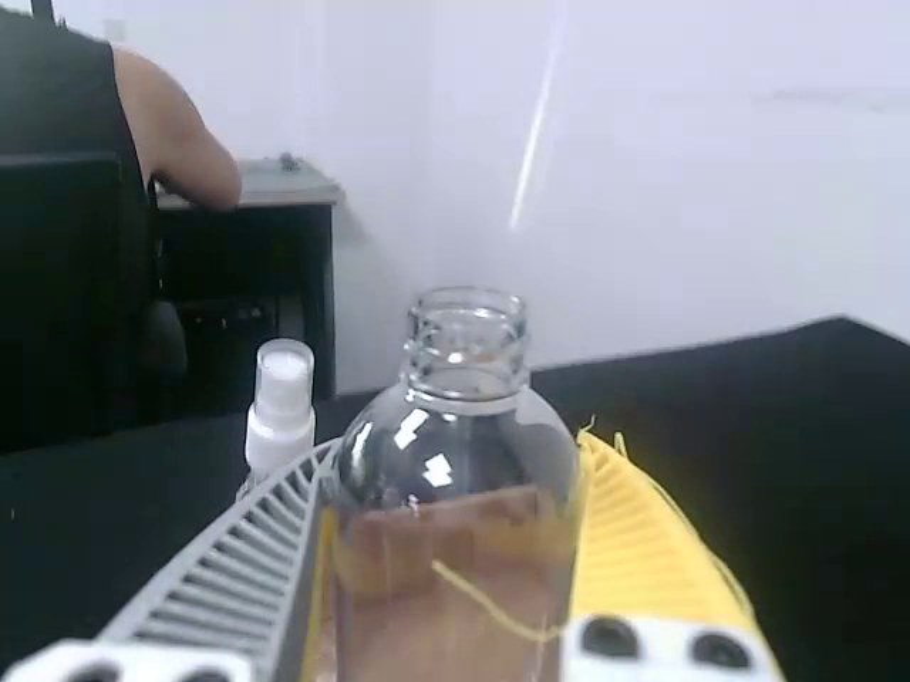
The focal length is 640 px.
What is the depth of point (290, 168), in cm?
179.8
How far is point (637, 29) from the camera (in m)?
0.980
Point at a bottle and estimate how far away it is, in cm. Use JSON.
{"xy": [452, 486], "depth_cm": 10.1}
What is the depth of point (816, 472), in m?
0.427
